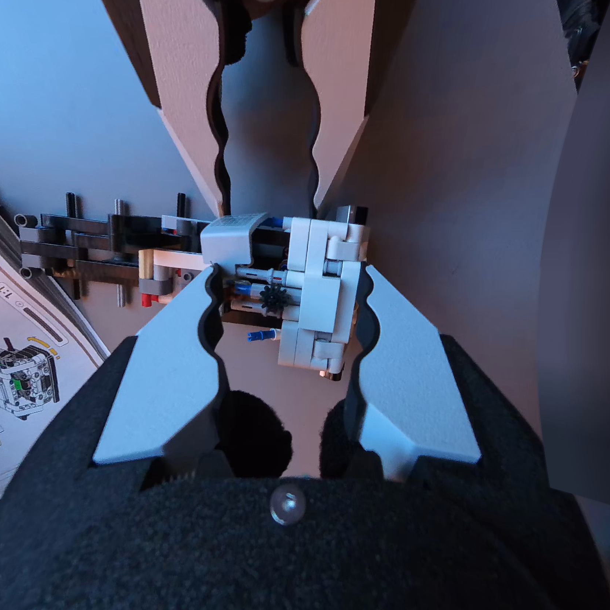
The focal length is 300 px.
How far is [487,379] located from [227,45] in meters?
0.14

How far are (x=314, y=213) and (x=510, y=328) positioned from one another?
0.15m

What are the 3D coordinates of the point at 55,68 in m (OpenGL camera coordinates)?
(-0.149, 0.141, -0.167)

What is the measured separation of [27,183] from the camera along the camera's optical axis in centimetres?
18.4

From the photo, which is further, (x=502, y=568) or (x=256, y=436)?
(x=256, y=436)

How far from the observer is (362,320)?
111 millimetres

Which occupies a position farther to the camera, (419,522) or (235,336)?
(235,336)

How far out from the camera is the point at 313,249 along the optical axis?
5.15 inches

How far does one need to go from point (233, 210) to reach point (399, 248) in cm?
10.9

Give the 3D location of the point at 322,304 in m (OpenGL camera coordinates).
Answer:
(0.008, 0.000, -0.133)

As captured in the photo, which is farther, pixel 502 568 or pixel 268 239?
pixel 268 239

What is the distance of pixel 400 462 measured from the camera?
6.8cm

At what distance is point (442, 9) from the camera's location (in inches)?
6.25

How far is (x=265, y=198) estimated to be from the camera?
0.608 feet

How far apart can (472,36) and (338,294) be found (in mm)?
163

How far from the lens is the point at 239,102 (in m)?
0.17

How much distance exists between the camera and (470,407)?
0.239 ft

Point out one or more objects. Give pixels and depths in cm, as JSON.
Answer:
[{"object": "white cab", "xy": [322, 281], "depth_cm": 13.1}, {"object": "black-and-grey chassis", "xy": [93, 246], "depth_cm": 17.2}]
